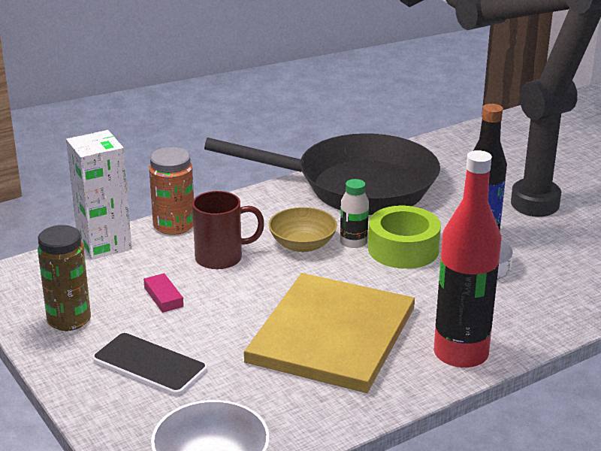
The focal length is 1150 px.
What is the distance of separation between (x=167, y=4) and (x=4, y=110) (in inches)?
40.10

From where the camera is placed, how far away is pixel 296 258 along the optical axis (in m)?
1.789

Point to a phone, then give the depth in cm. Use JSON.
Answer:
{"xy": [150, 363], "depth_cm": 154.4}

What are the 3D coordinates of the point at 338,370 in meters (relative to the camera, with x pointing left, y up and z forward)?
(-0.050, -0.191, 1.512)

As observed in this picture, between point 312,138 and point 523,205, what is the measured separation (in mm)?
2191

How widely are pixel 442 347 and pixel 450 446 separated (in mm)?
1174

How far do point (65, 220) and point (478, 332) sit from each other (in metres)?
2.244

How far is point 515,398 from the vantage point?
2.814 meters

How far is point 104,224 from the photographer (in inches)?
69.45

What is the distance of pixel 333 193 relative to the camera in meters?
1.881

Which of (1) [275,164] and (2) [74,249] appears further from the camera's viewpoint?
(1) [275,164]

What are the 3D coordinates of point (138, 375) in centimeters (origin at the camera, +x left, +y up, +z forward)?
(21.4, -19.8, 152.1)

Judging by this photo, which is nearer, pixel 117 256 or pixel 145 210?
pixel 117 256

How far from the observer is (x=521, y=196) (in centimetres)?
189.6

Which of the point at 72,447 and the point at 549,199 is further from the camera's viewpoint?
the point at 549,199

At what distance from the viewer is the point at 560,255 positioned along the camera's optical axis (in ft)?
5.900

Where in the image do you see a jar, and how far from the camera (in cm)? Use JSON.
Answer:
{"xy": [64, 277], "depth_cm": 156.9}

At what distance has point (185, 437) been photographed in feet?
4.625

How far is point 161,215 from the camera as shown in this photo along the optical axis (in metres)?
1.826
